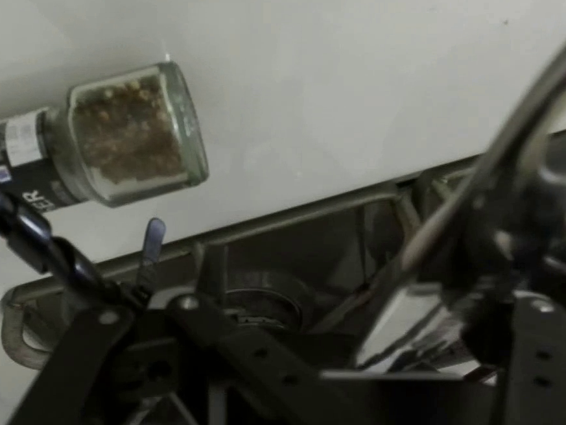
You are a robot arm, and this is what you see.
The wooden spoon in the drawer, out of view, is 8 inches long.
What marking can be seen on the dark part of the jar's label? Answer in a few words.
Pale letters ending in "ER"

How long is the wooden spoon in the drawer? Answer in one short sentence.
The wooden spoon is 8 inches long.

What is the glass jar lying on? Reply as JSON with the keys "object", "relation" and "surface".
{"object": "glass jar", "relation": "on", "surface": "white surface"}

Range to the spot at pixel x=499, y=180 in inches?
about 3.1 inches

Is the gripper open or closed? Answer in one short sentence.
The gripper looks open.

